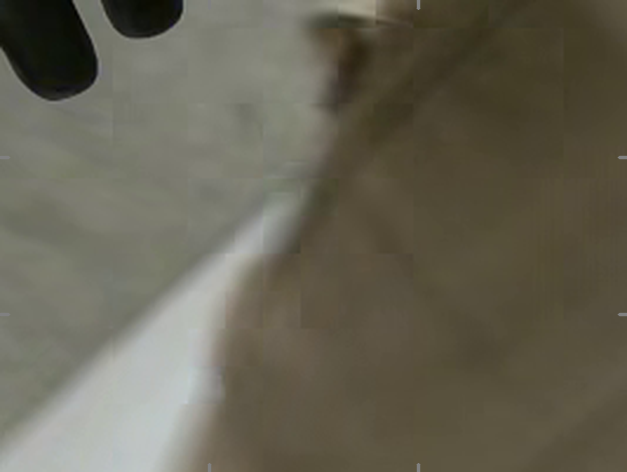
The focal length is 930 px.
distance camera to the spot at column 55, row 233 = 69.6 cm
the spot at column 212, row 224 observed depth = 75.2 cm
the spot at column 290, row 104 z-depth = 78.7 cm
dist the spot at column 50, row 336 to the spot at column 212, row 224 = 15.1 cm
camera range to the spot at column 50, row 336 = 69.2 cm
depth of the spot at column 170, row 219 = 73.6 cm
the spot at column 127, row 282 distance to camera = 71.9 cm
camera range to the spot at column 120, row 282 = 71.7 cm
